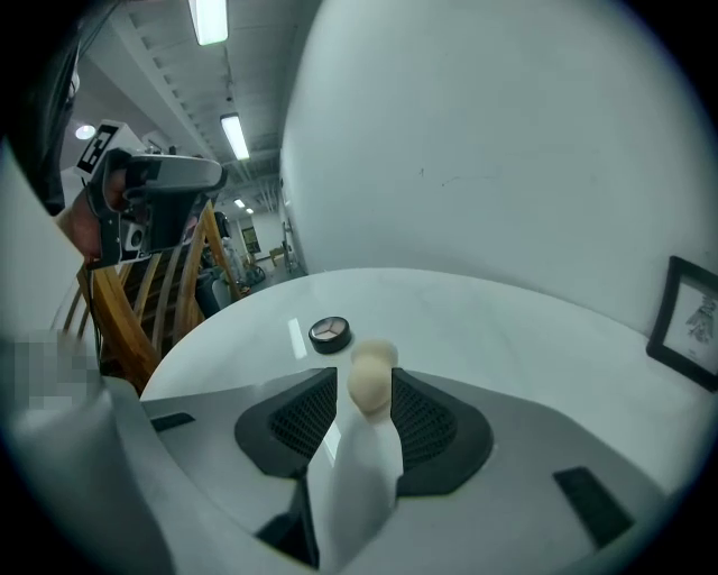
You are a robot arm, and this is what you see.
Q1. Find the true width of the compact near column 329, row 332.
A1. 4.4 centimetres.

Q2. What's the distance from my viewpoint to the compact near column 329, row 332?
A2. 18.1 centimetres.

